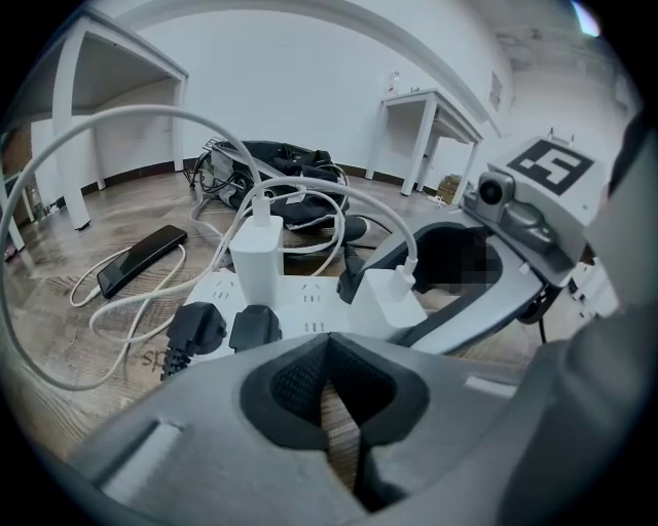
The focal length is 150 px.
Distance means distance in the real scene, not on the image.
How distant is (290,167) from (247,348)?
45.1cm

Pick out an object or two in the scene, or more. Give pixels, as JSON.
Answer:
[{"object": "white table", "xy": [66, 90]}]

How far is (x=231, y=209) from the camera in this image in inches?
13.54

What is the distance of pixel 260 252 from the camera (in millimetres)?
86

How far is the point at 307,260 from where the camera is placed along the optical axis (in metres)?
0.222

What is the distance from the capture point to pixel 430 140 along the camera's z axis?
4.240 ft

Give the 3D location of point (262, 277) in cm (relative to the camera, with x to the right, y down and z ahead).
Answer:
(-4.4, 1.2, 9.8)

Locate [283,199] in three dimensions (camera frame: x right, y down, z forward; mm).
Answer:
(-89, -118, 286)

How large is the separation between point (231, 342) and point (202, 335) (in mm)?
25

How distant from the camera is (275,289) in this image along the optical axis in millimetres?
111

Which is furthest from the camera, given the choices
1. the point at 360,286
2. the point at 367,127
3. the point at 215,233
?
the point at 367,127

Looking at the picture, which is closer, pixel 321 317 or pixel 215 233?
pixel 321 317

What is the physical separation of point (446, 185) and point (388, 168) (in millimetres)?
968

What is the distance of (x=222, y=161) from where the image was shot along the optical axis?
29.4cm

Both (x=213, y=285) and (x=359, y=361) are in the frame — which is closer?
(x=359, y=361)

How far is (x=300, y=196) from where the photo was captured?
0.276 meters

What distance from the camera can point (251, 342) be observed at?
2.99 inches

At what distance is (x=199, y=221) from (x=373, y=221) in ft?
1.355
